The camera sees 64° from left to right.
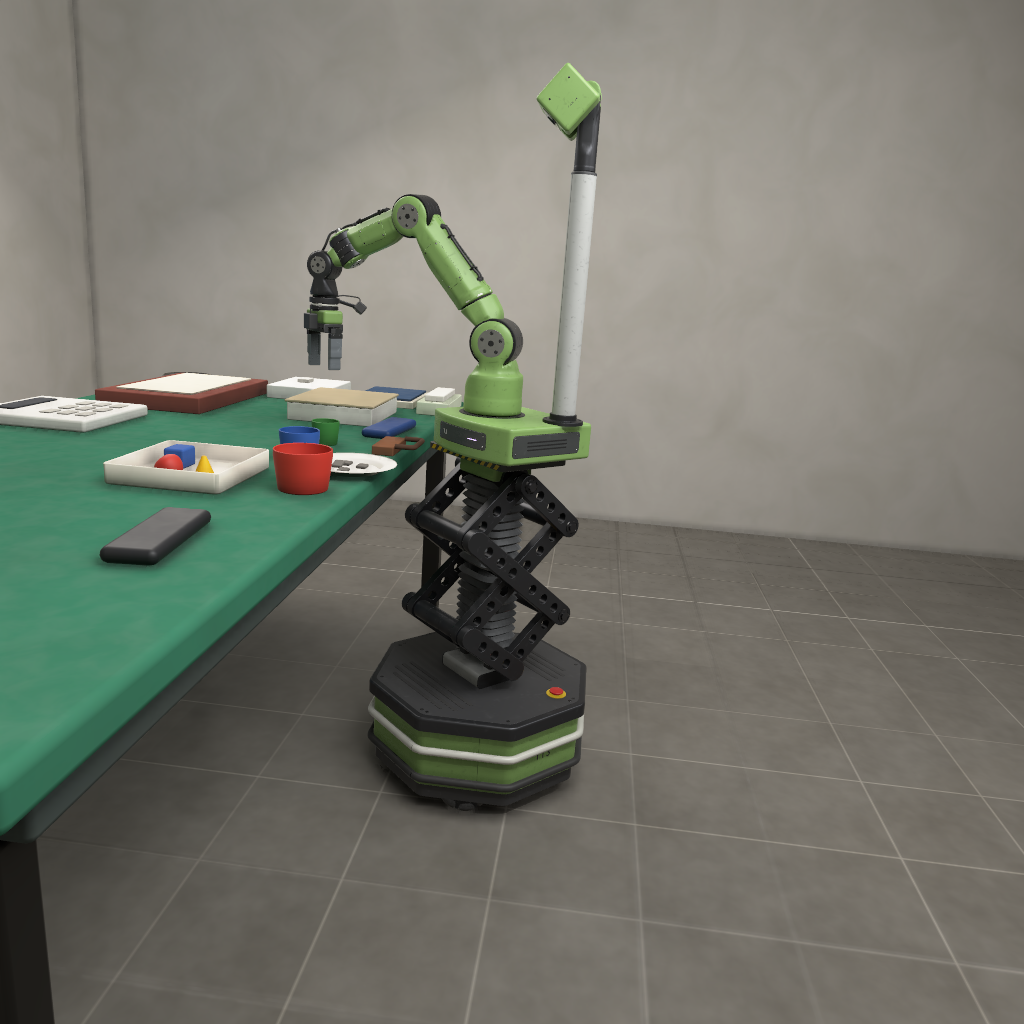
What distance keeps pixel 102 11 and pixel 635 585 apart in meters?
3.77

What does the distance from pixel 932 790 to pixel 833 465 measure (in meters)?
2.35

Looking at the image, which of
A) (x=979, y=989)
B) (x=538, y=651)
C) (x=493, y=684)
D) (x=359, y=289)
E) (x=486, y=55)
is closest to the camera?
(x=979, y=989)

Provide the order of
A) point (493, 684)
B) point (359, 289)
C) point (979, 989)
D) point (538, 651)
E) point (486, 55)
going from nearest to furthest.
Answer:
point (979, 989) < point (493, 684) < point (538, 651) < point (486, 55) < point (359, 289)

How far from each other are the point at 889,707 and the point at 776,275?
7.468 ft

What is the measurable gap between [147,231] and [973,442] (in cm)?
434.5

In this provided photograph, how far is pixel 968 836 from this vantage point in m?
1.94

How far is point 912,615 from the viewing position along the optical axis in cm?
333.9

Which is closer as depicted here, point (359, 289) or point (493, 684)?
point (493, 684)

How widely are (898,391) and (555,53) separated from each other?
2.32m

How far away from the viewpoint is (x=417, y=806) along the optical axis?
1906 mm

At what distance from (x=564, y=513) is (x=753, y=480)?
260.5cm

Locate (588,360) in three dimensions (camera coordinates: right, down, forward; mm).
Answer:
(391, -774, 4191)

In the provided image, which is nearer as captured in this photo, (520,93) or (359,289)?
(520,93)

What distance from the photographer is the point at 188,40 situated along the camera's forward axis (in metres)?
4.00

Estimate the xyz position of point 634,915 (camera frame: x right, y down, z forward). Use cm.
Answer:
(24.2, 79.8, 162.1)

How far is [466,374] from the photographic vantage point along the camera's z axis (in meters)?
4.28

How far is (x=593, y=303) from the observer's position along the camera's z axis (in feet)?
13.50

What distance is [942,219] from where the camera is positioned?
3.85 m

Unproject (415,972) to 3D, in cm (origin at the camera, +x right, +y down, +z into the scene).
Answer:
(-17.1, 81.5, 145.1)

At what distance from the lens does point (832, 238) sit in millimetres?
3921

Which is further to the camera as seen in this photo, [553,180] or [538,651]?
[553,180]

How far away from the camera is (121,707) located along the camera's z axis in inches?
32.07
